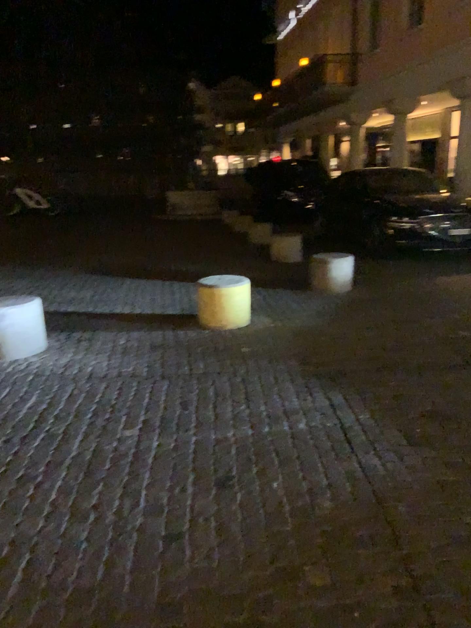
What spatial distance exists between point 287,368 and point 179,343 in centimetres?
105

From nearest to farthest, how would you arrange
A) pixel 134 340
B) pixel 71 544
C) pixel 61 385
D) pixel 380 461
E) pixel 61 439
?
pixel 71 544
pixel 380 461
pixel 61 439
pixel 61 385
pixel 134 340

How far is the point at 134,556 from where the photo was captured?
196 centimetres

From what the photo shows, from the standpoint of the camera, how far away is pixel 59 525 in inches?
84.4

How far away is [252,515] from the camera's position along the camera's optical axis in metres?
2.19

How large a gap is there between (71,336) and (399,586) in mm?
3581

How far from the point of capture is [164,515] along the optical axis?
219cm

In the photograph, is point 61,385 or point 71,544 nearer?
point 71,544

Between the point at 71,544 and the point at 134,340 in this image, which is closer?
the point at 71,544

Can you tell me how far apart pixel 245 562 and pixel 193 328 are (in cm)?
301

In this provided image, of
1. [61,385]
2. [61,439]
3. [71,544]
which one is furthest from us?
[61,385]

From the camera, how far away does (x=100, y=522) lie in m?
2.15

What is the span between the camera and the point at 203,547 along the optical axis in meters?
2.01

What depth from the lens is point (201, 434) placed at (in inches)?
114

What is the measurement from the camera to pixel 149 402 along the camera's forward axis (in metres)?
3.30

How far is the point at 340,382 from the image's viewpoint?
357cm

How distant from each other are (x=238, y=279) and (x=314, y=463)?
105 inches

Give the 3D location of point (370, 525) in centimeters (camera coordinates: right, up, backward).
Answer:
(55, -88, -211)

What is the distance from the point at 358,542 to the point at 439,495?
50cm

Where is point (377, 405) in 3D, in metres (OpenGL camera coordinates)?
(0.88, -0.60, -3.20)

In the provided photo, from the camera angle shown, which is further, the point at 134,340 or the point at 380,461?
the point at 134,340

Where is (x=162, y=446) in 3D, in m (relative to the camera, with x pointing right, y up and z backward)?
(-0.38, -0.73, -2.75)

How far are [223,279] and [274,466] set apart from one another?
2658mm
